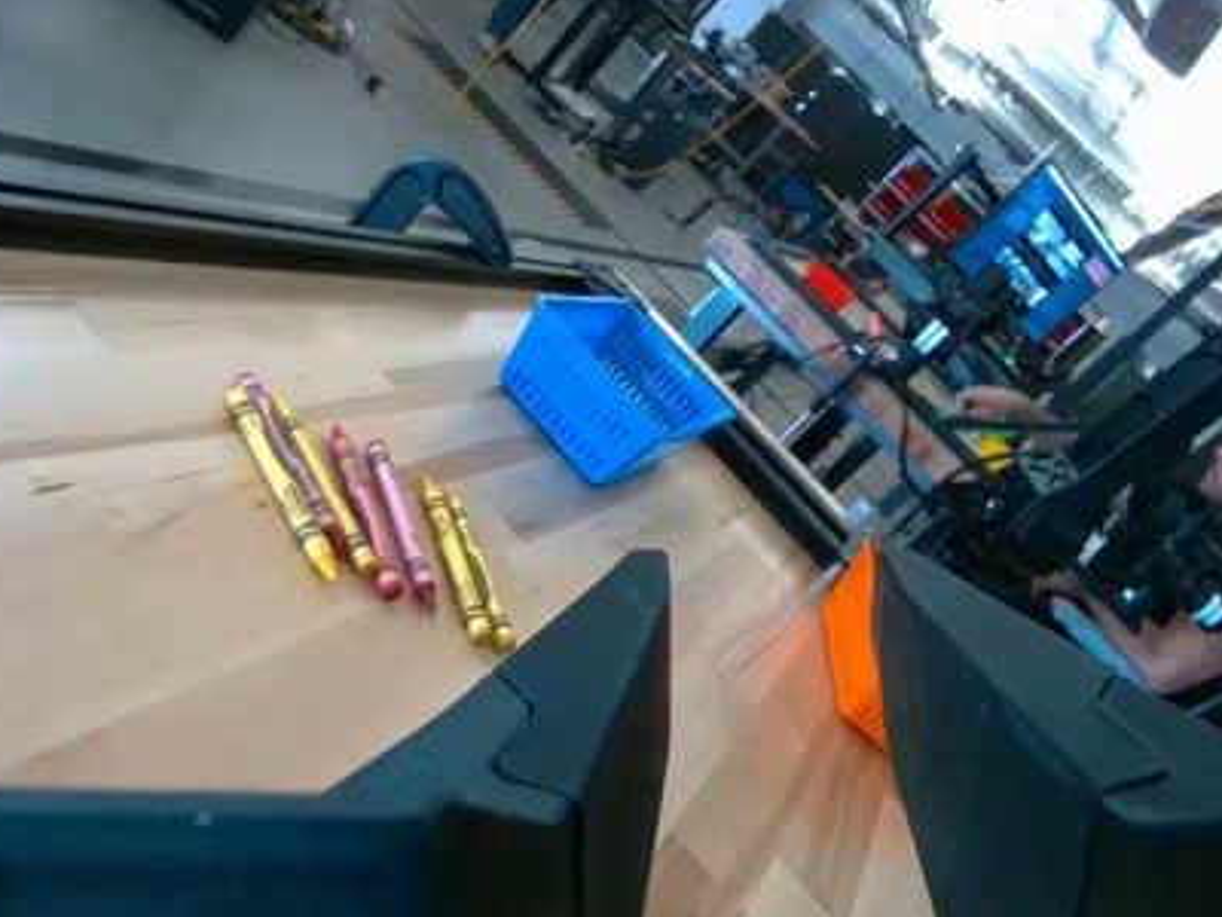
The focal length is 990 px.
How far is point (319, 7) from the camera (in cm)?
362.3
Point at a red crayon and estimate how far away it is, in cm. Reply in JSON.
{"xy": [358, 487], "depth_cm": 39.5}
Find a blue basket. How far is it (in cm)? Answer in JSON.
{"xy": [603, 380], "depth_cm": 54.7}
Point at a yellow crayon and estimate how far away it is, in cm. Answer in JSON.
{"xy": [242, 411], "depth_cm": 37.7}
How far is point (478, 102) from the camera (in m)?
4.725
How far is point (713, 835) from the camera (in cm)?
40.7
